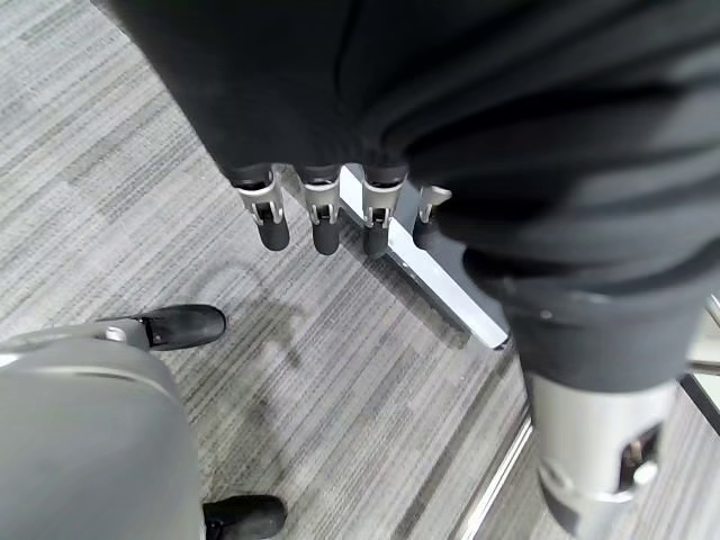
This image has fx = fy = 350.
Prompt: Give me the range from the camera to the spot at (172, 138).
[A] 0.26 m
[B] 0.75 m
[C] 0.53 m
[D] 0.37 m
Response: C

Prompt: Give me the direct distance from the spot at (640, 473) to the spot at (603, 206).
[A] 0.06 m
[B] 0.10 m
Response: A

Prompt: which is deeper the spot at (185, 281) or the spot at (690, 492)
[A] the spot at (185, 281)
[B] the spot at (690, 492)
Response: B

Prompt: Which is closer: the spot at (640, 473), the spot at (603, 206)?
[A] the spot at (603, 206)
[B] the spot at (640, 473)
Response: A

Prompt: Say how far the spot at (690, 492) is from the spot at (172, 138).
[A] 0.42 m
[B] 1.48 m
[C] 0.79 m
Response: B

Prompt: Estimate, in the real 3D scene, the distance from the spot at (189, 70) to the spot at (390, 200).
[A] 0.10 m
[B] 0.05 m
[C] 0.21 m
[D] 0.02 m
Response: A

Prompt: The spot at (390, 200) further away than the spot at (189, 70)?
[A] Yes
[B] No
Response: A

